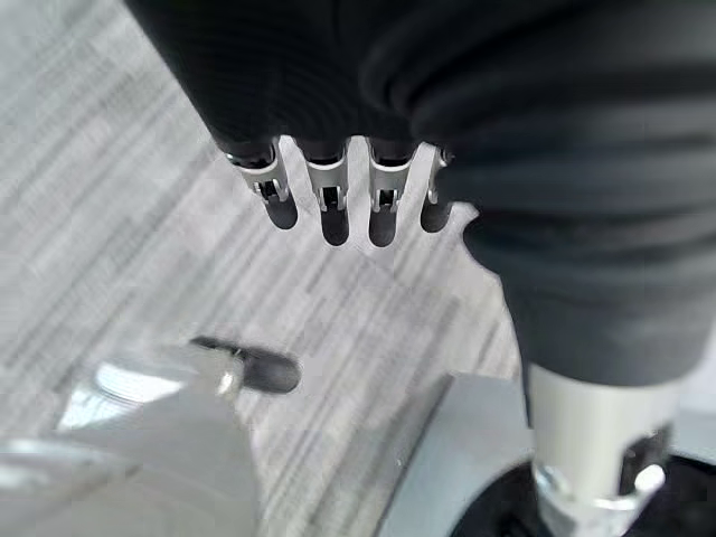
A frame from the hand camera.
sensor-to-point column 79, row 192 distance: 20.3 inches
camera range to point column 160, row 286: 21.1 inches
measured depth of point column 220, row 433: 9.6 inches
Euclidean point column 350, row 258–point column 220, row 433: 16.5 inches
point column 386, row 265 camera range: 25.5 inches
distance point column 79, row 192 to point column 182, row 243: 6.2 inches
